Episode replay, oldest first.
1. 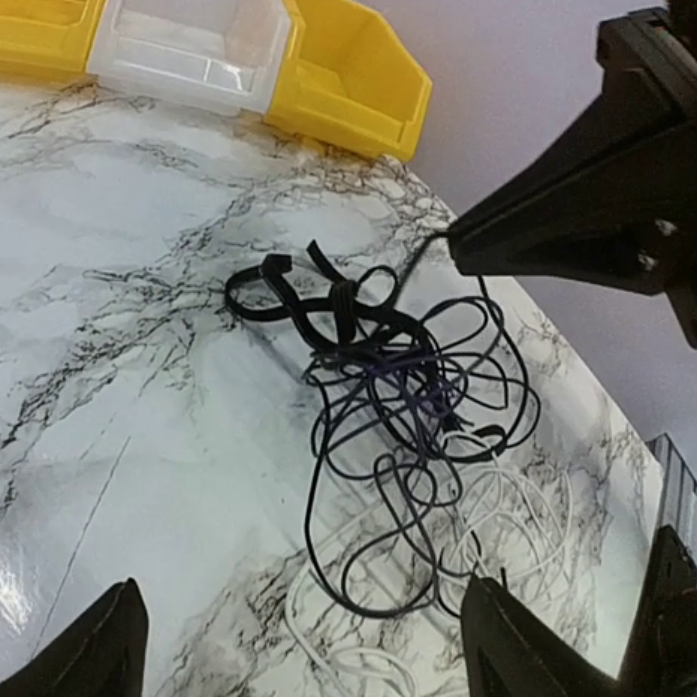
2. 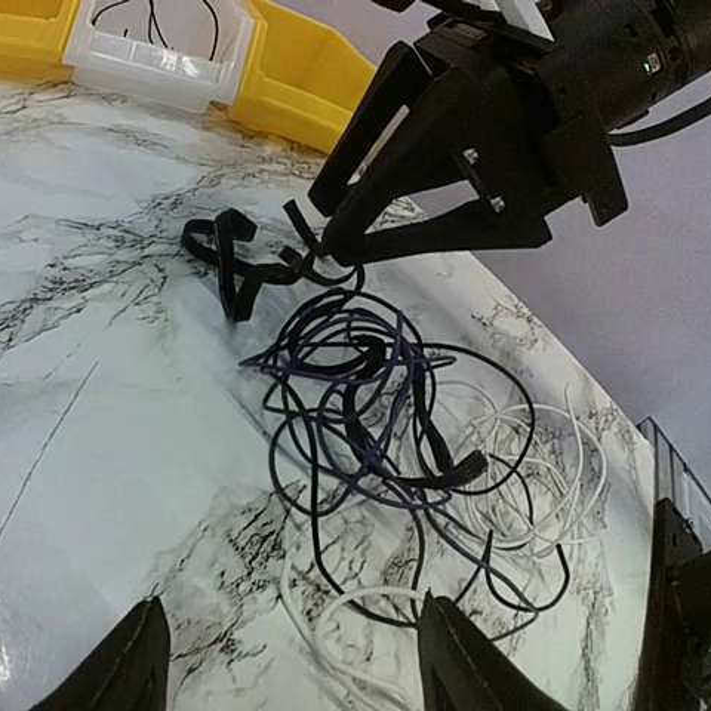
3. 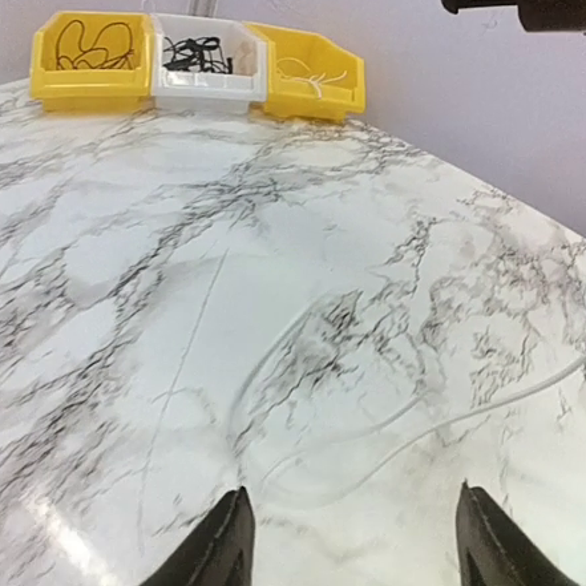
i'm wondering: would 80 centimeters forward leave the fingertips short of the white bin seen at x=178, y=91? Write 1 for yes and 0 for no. 0
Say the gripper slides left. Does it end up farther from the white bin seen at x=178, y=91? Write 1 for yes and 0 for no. 0
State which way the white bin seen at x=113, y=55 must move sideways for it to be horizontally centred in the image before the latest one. right
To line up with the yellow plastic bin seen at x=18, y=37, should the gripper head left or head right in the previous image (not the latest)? left
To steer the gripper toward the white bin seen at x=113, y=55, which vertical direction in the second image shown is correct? up
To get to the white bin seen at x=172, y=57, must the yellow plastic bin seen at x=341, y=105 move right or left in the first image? left
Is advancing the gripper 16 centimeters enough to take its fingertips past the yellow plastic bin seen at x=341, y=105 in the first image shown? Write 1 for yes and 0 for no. 0
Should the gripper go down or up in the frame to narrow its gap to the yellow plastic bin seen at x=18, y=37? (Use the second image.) up
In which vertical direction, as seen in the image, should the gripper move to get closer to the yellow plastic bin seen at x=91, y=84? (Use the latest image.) up
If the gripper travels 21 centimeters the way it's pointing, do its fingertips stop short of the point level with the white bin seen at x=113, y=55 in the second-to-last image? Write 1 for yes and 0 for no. 1
